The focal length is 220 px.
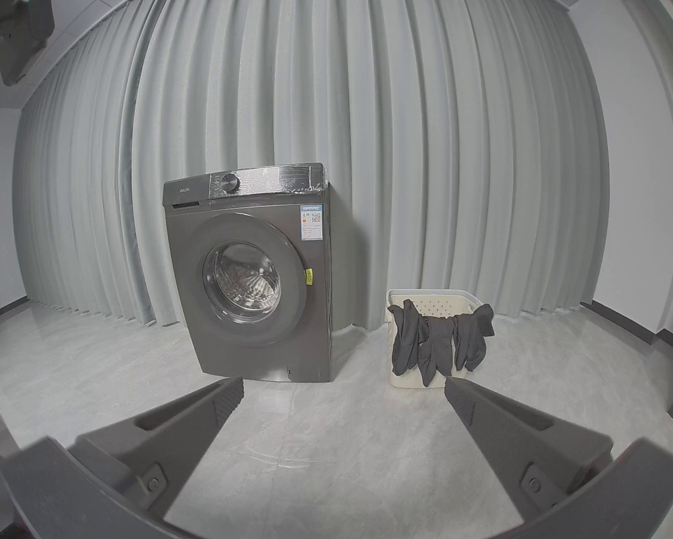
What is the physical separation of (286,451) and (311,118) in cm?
143.5

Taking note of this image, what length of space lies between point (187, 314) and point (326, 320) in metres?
0.561

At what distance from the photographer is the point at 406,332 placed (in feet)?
2.163

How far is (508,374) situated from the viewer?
0.771m

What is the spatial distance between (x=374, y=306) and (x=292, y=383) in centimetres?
60.4

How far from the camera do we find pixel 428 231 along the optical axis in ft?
3.660

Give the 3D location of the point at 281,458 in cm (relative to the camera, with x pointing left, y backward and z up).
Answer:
(16.9, -51.7, -57.9)

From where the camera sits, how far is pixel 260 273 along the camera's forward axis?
32.49 inches

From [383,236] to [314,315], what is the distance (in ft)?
1.964

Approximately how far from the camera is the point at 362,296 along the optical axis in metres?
1.211

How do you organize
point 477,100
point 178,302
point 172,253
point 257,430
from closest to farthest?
point 257,430 < point 172,253 < point 477,100 < point 178,302

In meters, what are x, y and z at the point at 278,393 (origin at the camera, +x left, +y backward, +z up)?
(0.239, -0.790, -0.505)

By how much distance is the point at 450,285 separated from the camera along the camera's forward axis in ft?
4.001

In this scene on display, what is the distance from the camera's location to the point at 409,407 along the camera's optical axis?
2.295 feet

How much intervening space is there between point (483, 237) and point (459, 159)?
460 millimetres

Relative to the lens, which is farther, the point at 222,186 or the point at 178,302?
the point at 178,302

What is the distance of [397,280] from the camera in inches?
47.14

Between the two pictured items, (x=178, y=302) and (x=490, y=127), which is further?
(x=178, y=302)

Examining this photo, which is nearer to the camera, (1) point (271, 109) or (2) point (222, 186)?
(2) point (222, 186)

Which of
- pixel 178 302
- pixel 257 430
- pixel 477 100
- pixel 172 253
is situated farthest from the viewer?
pixel 178 302

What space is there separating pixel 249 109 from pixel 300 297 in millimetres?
1044

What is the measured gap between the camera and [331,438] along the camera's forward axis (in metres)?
0.597

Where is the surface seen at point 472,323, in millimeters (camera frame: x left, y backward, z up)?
(-469, -654, -186)
